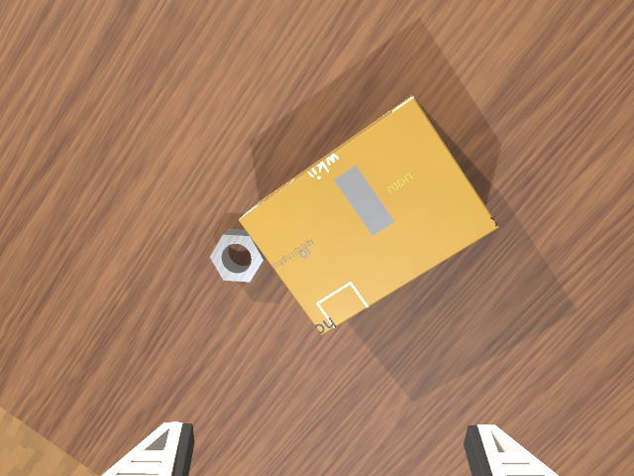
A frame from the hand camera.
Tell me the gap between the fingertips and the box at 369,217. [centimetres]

About 21.0cm.

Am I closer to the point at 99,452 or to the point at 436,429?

Nearer: the point at 436,429

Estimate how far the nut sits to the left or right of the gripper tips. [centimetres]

About 6.0cm to the left, I think.

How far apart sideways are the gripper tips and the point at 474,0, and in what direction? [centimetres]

About 9.7cm to the right, I think.

